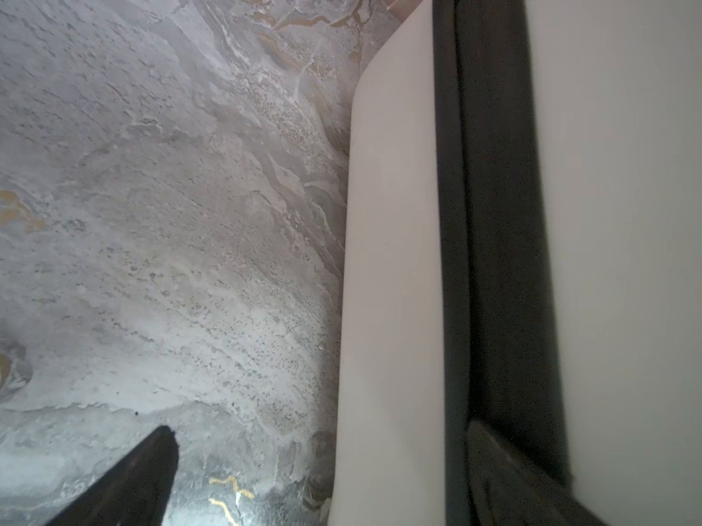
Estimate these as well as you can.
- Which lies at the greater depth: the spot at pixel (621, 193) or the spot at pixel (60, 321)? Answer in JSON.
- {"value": "spot at pixel (60, 321)"}
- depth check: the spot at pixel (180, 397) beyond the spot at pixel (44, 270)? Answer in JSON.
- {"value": true}
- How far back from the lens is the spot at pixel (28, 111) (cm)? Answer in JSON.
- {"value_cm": 11.1}
